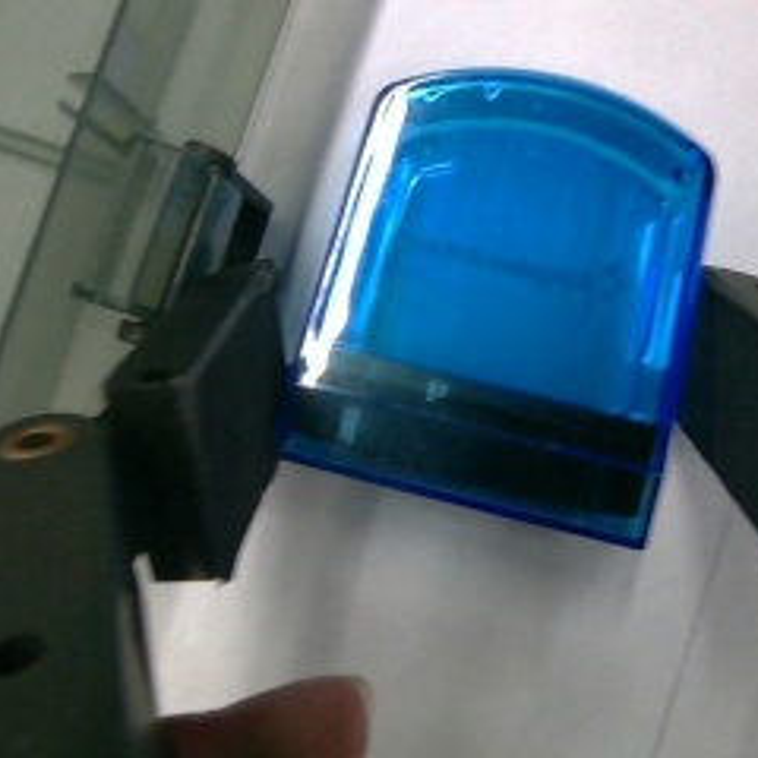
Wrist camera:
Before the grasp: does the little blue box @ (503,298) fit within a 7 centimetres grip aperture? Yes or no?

Yes.

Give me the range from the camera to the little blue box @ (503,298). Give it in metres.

About 0.091 metres.

